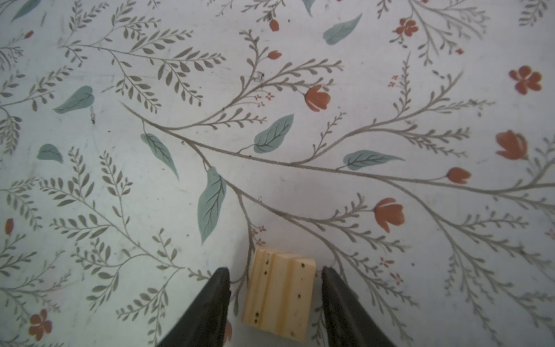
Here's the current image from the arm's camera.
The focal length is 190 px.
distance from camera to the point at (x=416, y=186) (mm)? Roughly 104 millimeters.
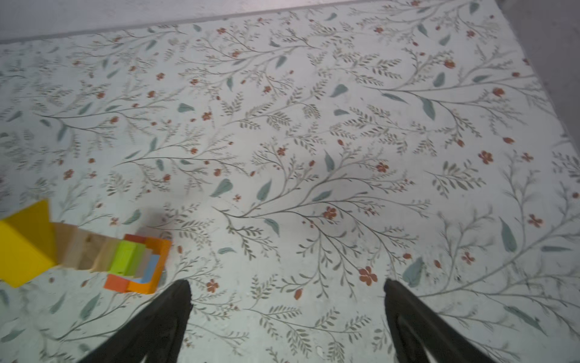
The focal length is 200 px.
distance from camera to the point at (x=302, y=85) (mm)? Roughly 333 millimeters.
